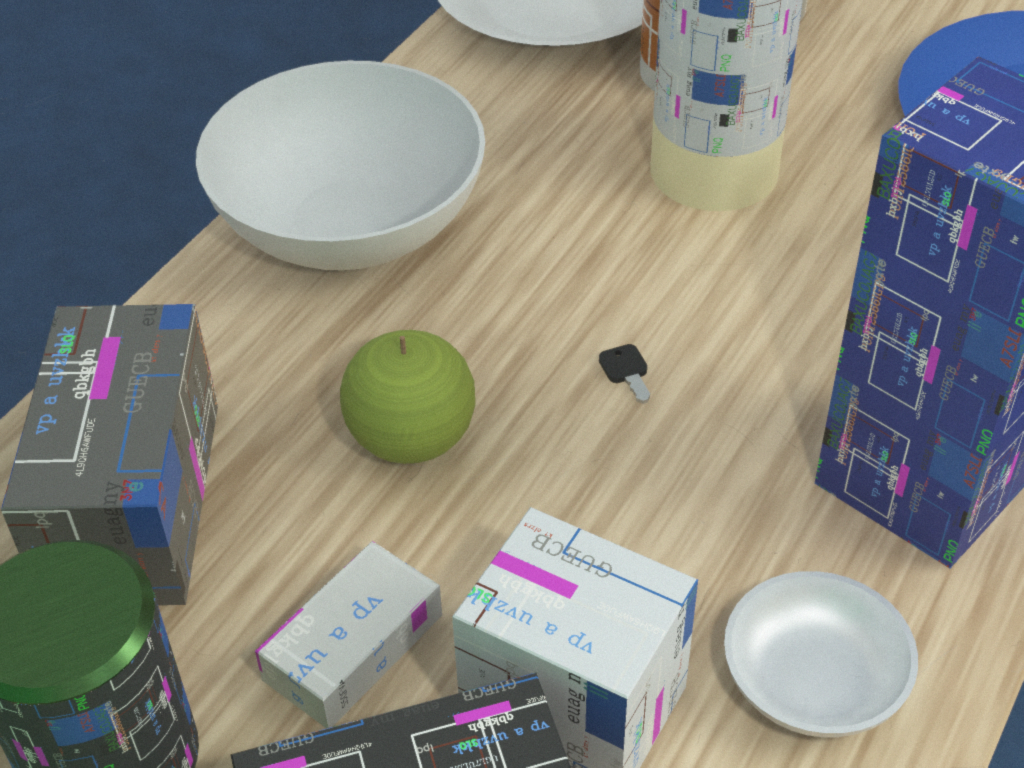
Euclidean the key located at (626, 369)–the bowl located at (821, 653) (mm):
192
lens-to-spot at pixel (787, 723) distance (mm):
644
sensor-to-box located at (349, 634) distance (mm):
675
